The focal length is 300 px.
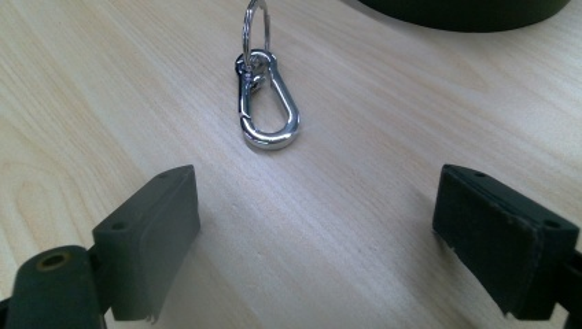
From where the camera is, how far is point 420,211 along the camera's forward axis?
4.09 inches

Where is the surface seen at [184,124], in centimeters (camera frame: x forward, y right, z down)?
(12.3, -4.4, -1.7)

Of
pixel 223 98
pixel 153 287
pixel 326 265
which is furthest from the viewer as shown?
pixel 223 98

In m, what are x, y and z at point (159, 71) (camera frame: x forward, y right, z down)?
(0.137, -0.060, -0.043)

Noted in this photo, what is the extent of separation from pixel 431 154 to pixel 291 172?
0.179 ft

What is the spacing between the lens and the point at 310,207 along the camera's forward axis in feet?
0.345

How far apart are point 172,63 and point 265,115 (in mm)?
55

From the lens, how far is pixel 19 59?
5.63 inches

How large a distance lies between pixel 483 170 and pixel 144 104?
0.139 m

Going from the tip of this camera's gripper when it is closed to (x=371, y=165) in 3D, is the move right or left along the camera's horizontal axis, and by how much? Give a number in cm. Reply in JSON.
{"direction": "right", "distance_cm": 2.2}

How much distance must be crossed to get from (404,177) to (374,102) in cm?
3.6

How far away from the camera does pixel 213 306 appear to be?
0.090 meters

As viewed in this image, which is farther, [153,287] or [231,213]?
[231,213]

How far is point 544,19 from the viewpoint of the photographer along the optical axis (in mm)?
150

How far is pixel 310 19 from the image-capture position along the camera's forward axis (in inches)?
6.06

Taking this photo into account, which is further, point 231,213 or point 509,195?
point 231,213

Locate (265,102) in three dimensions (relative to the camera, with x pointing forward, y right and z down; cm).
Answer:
(12.8, -1.1, -2.7)

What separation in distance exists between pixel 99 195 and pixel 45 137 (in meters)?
0.039

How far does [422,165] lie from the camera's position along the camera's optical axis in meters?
0.113

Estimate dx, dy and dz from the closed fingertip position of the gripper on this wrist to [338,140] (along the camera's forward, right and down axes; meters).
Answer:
(0.006, 0.010, -0.016)

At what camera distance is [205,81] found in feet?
0.440

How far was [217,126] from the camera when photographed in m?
0.122

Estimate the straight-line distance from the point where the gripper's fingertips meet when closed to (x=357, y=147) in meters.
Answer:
0.022

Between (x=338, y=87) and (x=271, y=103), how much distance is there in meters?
0.031

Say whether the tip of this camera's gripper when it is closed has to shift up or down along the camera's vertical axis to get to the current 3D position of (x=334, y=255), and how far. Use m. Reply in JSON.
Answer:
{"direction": "down", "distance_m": 0.023}

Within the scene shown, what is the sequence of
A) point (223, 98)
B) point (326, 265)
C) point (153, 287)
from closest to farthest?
point (153, 287), point (326, 265), point (223, 98)

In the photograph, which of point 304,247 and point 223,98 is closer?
point 304,247
